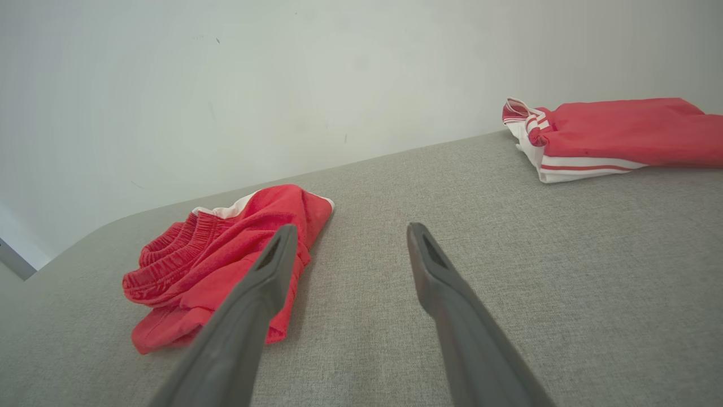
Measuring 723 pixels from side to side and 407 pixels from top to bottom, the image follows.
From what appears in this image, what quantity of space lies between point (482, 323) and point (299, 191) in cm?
22.2

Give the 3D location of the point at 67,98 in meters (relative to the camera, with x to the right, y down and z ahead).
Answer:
(-0.710, -0.307, 0.618)

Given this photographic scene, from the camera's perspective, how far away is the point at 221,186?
711mm

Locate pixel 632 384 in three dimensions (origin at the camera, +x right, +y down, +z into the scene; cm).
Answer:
(13.6, 8.0, 13.1)

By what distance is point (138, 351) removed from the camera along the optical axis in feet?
0.68

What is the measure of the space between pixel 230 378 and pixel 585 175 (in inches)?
12.22

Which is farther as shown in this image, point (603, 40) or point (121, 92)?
point (121, 92)

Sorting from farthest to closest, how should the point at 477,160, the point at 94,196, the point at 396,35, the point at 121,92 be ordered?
the point at 94,196 → the point at 121,92 → the point at 396,35 → the point at 477,160

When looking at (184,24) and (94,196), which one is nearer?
(184,24)

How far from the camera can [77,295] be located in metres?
0.31

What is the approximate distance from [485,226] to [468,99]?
428mm

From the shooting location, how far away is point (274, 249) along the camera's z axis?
0.10 meters

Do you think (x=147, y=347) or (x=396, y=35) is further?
(x=396, y=35)

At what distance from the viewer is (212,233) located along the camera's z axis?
0.27 metres

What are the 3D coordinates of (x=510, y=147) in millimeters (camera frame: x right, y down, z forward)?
(192, -101, 354)

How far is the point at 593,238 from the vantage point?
0.663 ft

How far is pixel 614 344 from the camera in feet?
0.48

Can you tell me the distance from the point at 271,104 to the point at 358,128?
0.20 m

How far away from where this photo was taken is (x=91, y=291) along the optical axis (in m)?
0.31

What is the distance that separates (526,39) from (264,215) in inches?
22.79

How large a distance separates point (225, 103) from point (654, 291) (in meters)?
0.73

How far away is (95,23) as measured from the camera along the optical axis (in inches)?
20.90

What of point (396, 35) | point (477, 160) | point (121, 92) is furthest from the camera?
point (121, 92)
